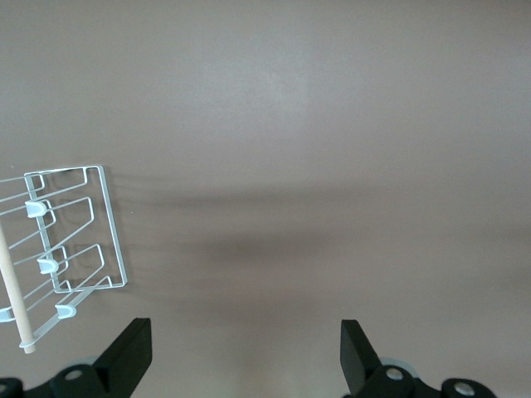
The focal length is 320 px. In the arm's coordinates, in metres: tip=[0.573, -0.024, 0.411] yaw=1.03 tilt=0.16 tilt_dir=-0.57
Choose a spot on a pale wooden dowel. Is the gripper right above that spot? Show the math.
Pale wooden dowel: pixel (6, 264)
Spot straight below the gripper: (262, 179)
Offset right in the image: about -0.332 m
Offset up in the image: about -0.072 m
Image right, in the arm's axes = (cos(yaw), sin(yaw)) = (cos(1.03), sin(1.03)) = (0.515, 0.857)
Image up, in the arm's axes = (-sin(yaw), cos(yaw)) = (-0.857, 0.515)
Move = offset right * image right + offset up * image up = -0.332 * (0.515, 0.857) + (-0.072) * (-0.857, 0.515) = (-0.109, -0.322) m
New position = tip + move = (0.573, -0.024) + (-0.109, -0.322) = (0.464, -0.346) m
Length of the move = sqrt((-0.109)^2 + (-0.322)^2) = 0.340 m
Lined up (within 0.02 m)? 0.340 >= 0.02, so no
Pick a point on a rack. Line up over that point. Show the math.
Rack: pixel (43, 264)
Spot straight below the gripper: (262, 179)
Offset right in the image: about -0.298 m
Offset up in the image: about -0.082 m
Image right, in the arm's axes = (cos(yaw), sin(yaw)) = (cos(1.03), sin(1.03)) = (0.515, 0.857)
Image up, in the arm's axes = (-sin(yaw), cos(yaw)) = (-0.857, 0.515)
Move = offset right * image right + offset up * image up = -0.298 * (0.515, 0.857) + (-0.082) * (-0.857, 0.515) = (-0.083, -0.298) m
New position = tip + move = (0.573, -0.024) + (-0.083, -0.298) = (0.490, -0.322) m
Length of the move = sqrt((-0.083)^2 + (-0.298)^2) = 0.309 m
Lined up to begin with (within 0.02 m)? 0.309 >= 0.02, so no
